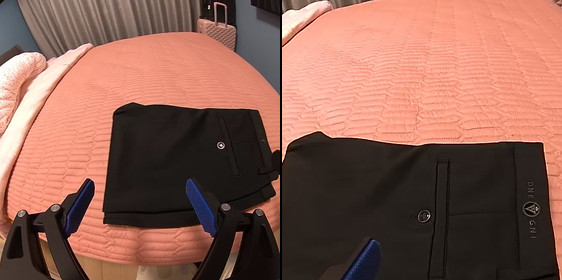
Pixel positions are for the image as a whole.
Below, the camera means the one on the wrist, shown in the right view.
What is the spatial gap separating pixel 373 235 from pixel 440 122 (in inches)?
7.63

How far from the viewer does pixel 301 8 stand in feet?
5.366

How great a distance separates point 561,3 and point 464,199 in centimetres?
137.2

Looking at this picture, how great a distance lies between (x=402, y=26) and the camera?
734mm

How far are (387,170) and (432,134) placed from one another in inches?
3.94

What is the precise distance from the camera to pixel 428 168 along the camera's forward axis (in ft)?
0.867

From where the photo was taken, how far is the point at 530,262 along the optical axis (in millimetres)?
170

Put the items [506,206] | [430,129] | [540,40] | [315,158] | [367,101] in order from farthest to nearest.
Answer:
[540,40]
[367,101]
[430,129]
[315,158]
[506,206]

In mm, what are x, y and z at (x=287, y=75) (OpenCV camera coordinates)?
(-374, -180, 630)

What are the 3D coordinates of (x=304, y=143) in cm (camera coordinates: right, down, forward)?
(-16.1, 0.1, 33.0)

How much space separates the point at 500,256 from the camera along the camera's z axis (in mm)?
183

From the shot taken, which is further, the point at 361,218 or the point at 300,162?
the point at 300,162

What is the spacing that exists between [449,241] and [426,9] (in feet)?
2.767

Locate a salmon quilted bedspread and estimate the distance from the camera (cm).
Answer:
[474, 72], 45.8 cm

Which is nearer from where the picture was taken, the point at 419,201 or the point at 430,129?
the point at 419,201

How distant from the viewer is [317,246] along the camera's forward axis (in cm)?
22.7

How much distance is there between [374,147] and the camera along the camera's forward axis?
304 mm

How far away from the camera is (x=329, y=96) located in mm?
487
